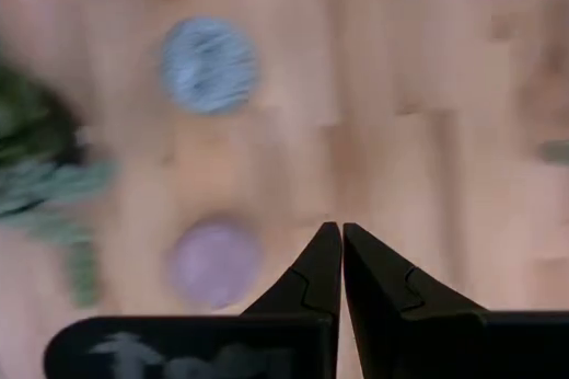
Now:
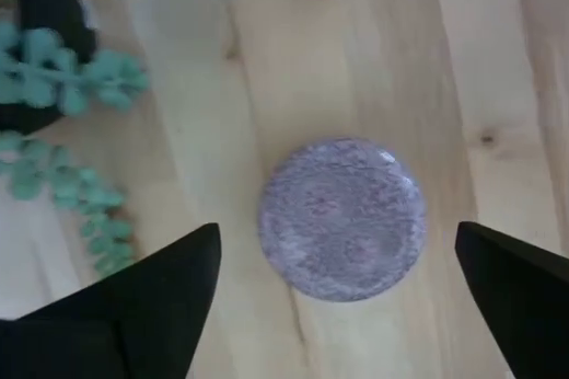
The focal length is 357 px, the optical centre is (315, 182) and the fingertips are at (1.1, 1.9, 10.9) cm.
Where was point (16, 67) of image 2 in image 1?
[50, 184]
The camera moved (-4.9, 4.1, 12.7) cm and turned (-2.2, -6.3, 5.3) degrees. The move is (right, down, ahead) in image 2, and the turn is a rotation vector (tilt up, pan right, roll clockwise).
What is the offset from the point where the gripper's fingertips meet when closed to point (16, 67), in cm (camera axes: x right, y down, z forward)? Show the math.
Same point in image 1: (50, 184)
Lens distortion: small
With the camera's turn undone = (50, 184) rotated by (2.2, 6.3, -5.3) degrees = (107, 192)
Parallax in y = 192 - 67 = 125 px
Pixels from centre = 192 - 182 = 10 px
Depth = (focal length * move down - pixels from centre * move ahead) / parallax = (357 * 4.1 - 10 * 12.7) / 125 = (1463.7 - 127) / 125 = 1336.7 / 125 = 10.7 cm
Right of the camera ≈ -9.1 cm
Down from the camera ≈ -3.5 cm
From the fingertips = (right, down, depth) - fingertips = (-9.1, -3.5, 10.7) - (1.1, 1.9, 10.9) = (-10.2, -5.4, -0.2) cm
Would the fingertips close on that exact spot? no
